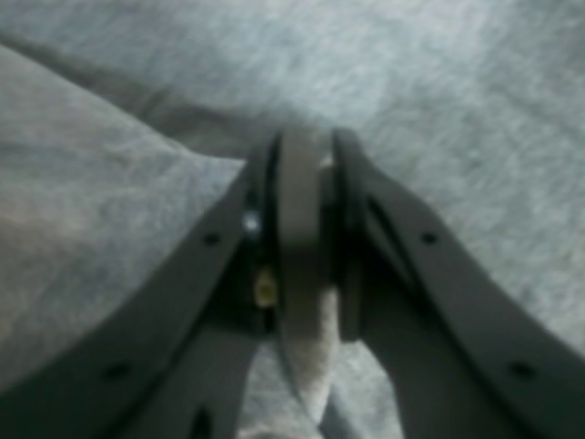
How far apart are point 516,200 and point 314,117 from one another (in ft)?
0.283

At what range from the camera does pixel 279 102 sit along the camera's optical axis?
0.207 meters

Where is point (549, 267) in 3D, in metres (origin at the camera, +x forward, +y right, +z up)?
(0.184, 0.097, -0.018)

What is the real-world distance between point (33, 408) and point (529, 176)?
0.184 metres

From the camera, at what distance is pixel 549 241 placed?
18.5 centimetres

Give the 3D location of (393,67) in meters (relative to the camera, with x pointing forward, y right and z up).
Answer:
(0.205, 0.043, 0.064)

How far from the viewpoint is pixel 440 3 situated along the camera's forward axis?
0.679ft

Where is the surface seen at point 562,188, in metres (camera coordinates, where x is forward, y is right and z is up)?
(0.187, 0.105, 0.012)

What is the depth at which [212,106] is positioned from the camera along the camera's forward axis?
212mm

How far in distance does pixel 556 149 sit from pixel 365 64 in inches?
3.32

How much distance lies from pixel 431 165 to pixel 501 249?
0.042 metres

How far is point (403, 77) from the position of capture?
0.204 metres

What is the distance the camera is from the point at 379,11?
21.0cm

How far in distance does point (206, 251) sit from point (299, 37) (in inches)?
6.09

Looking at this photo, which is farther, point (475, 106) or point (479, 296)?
point (475, 106)

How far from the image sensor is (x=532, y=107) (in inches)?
7.64

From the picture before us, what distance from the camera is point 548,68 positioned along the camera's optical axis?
0.642 ft

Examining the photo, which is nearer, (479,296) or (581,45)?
(479,296)

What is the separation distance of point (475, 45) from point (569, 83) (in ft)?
0.133

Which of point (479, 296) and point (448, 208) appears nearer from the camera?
point (479, 296)

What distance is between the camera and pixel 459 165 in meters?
0.193
